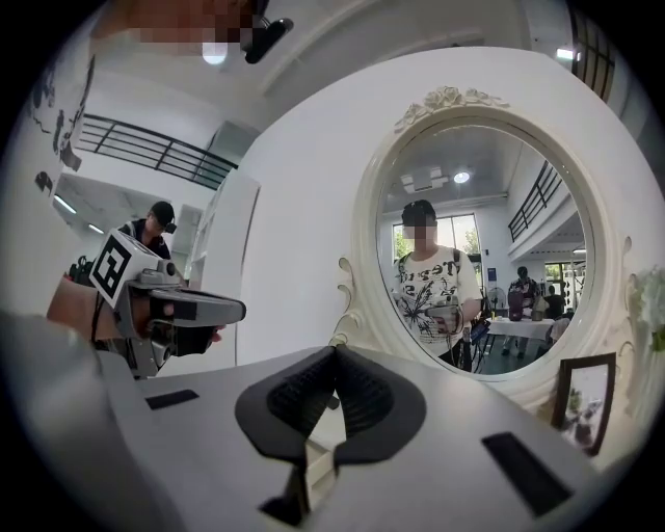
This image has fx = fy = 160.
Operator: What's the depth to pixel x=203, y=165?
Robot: 2416 millimeters.
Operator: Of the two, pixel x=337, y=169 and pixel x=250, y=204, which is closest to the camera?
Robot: Pixel x=337, y=169.
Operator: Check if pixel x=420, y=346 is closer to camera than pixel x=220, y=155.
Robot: Yes.
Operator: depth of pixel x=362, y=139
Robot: 463 millimeters.
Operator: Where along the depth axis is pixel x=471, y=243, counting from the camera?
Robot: 258 millimeters.
